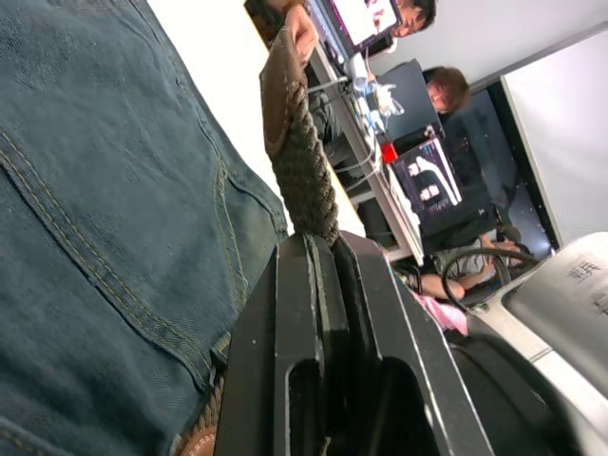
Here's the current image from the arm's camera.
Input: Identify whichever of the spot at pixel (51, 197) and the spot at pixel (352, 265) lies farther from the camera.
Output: the spot at pixel (51, 197)
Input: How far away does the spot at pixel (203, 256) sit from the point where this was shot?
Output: 0.203 metres
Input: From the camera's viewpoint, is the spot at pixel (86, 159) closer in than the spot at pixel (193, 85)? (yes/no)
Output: yes
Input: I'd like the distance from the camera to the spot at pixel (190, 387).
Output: 0.159 metres
